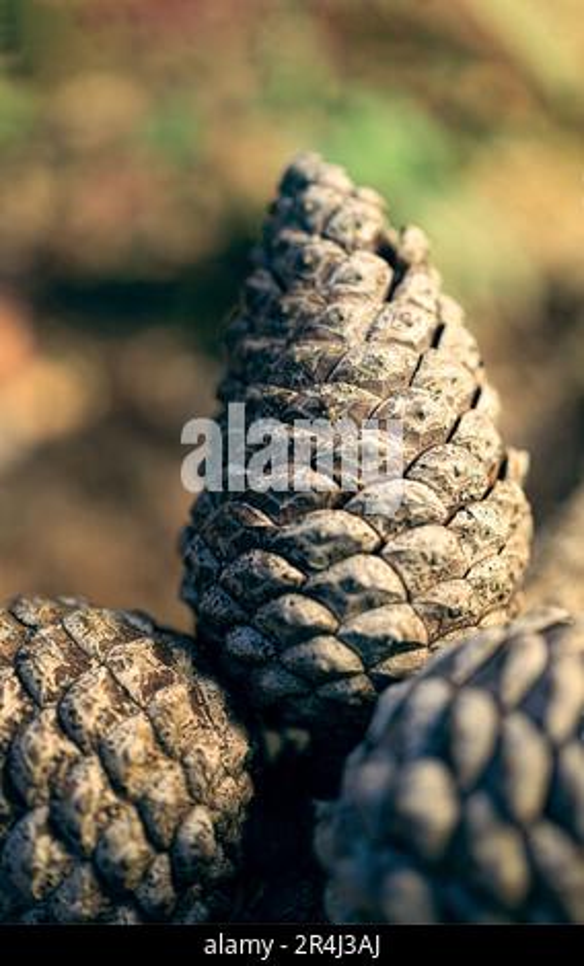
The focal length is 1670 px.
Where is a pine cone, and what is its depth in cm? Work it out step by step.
Position in the image: (323, 539)
Endpoints: (348, 736), (360, 190)
Size in pixels = √((360 − 348)² + (736 − 190)²) = 546 px
Physical size ≈ 8.2 cm
Depth = focal length × physical size ÷ size in pixels = 1670 × 8.2 ÷ 546 = 25.1 cm
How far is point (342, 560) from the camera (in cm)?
24.1
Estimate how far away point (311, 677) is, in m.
0.242
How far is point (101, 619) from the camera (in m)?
0.254
